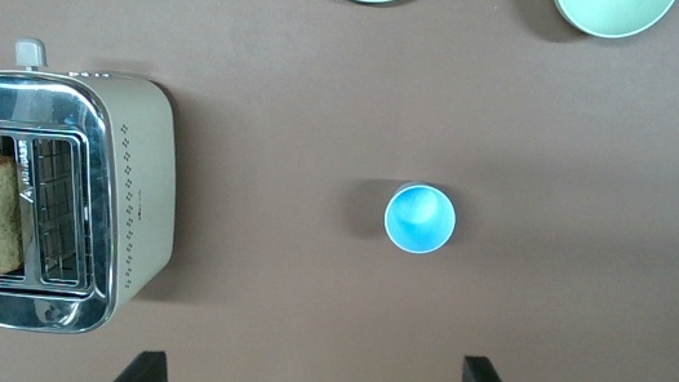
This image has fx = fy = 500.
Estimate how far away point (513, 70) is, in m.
0.595
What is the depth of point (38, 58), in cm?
48.5
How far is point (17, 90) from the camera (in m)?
0.439
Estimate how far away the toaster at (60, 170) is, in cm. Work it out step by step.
True size ≈ 25.4 cm
Edge pixels: (56, 73), (68, 331)
Apparent size = sqrt((68 - 56)^2 + (331 - 73)^2) = 258 px
Depth = focal length * true size / apparent size = 500 * 25.4 / 258 = 49.2 cm
